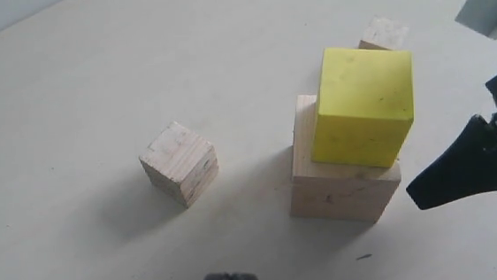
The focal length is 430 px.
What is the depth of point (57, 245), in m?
0.413
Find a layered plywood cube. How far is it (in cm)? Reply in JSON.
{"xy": [334, 191], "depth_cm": 35.2}
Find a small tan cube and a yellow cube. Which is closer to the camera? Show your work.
Small tan cube: pixel (179, 161), depth ≈ 38.5 cm
Yellow cube: pixel (364, 105), depth ≈ 28.6 cm
Comparison: 28.6 < 38.5
Closer to the camera: yellow cube
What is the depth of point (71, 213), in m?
0.427
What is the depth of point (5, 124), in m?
0.483
